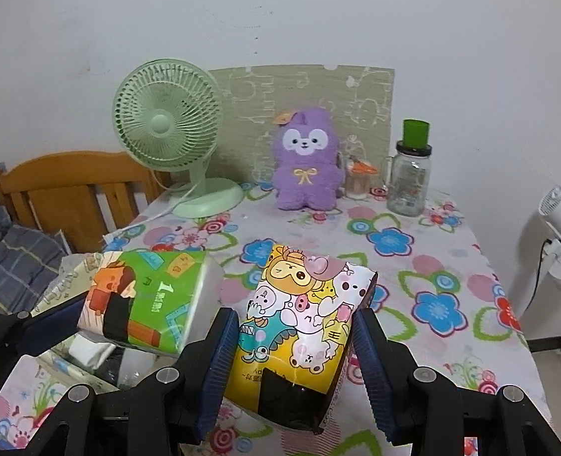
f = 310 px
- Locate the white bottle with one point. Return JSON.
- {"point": null}
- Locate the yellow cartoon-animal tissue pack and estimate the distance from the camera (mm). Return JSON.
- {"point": [302, 325], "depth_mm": 116}
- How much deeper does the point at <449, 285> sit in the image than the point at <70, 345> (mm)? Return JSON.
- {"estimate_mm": 106}
